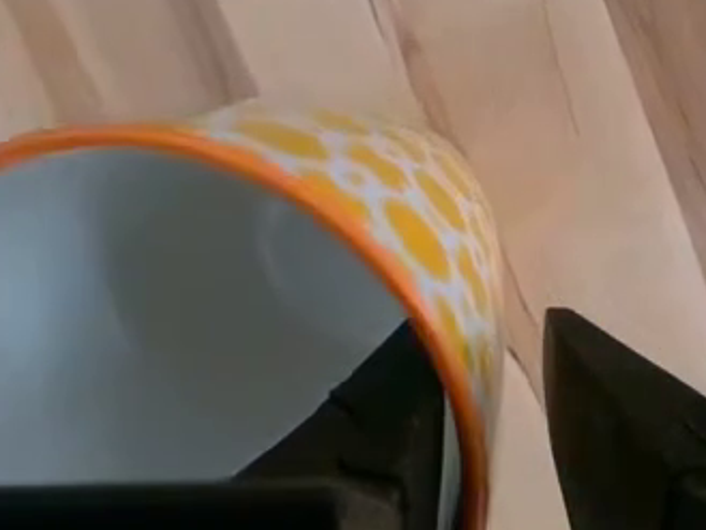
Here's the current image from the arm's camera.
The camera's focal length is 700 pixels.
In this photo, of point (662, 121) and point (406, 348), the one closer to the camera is point (406, 348).
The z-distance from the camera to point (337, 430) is 7cm.
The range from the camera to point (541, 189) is 17cm.
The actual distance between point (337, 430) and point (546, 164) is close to 12cm.
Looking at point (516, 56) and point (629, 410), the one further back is point (516, 56).
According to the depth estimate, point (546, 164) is 17cm from the camera.
